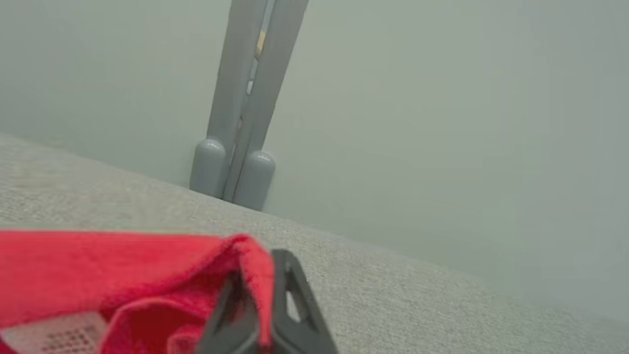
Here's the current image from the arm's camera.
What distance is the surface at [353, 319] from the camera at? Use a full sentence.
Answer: Measured from the camera, the surface at [353, 319] is 248 mm away.
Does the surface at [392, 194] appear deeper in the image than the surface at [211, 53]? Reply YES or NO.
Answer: YES
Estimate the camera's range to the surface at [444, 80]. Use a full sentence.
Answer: The camera depth at the surface at [444, 80] is 539 mm.
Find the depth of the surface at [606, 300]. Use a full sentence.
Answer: The surface at [606, 300] lies at roughly 705 mm from the camera.
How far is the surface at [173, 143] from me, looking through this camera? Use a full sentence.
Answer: Along the camera's viewing axis, the surface at [173, 143] is 588 mm out.
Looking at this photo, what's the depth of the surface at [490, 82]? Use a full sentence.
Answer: The distance from the camera to the surface at [490, 82] comes out to 538 mm.
